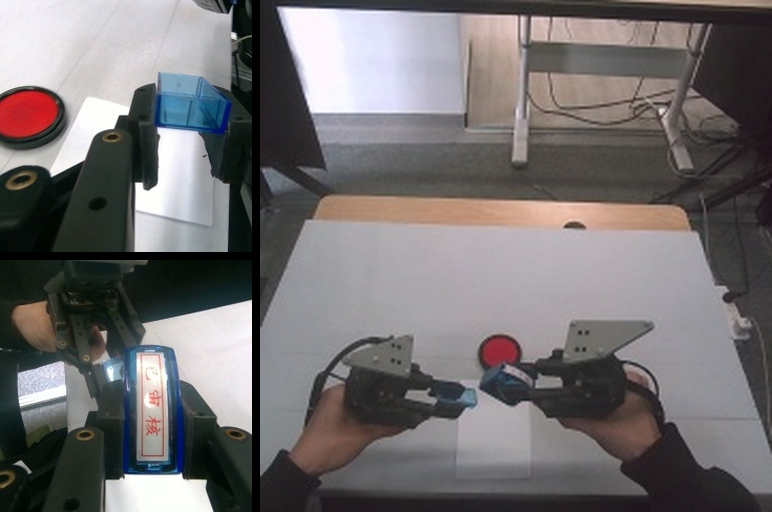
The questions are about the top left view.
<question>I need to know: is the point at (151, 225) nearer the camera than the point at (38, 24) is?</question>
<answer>yes</answer>
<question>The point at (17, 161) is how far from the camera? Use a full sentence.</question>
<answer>From where the picture was taken, the point at (17, 161) is about 22 centimeters away.</answer>
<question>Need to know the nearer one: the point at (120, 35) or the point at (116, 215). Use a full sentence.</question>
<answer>The point at (120, 35) and the point at (116, 215) differ in depth, and the closer of them is the point at (116, 215).</answer>
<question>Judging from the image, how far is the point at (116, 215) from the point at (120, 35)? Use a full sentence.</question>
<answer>In the real scene, the point at (116, 215) and the point at (120, 35) are separated by 32 centimeters, point to point.</answer>
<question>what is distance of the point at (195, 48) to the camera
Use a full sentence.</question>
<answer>Looking through the camera, the point at (195, 48) is about 33 centimeters away.</answer>
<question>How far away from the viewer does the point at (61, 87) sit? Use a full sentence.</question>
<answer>The picture puts the point at (61, 87) at a depth of 27 centimeters.</answer>
